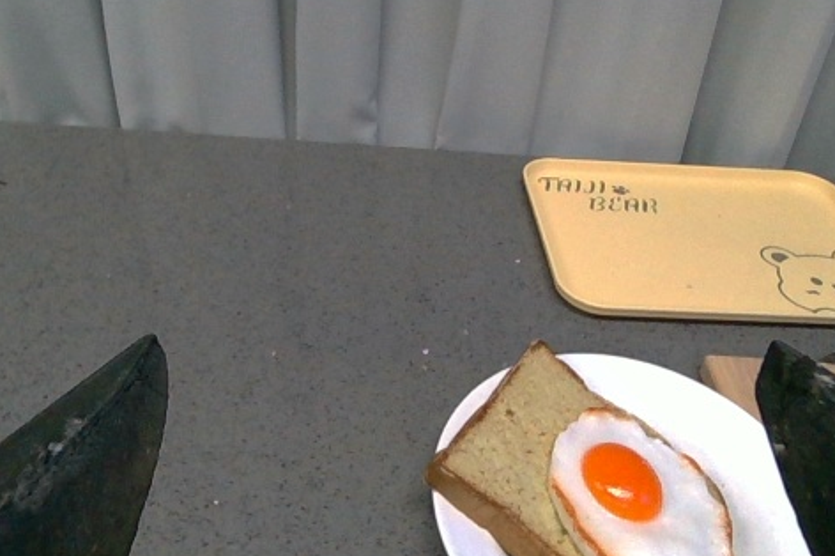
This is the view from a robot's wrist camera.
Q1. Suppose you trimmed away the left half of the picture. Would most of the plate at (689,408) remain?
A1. yes

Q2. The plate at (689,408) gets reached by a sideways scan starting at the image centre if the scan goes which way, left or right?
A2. right

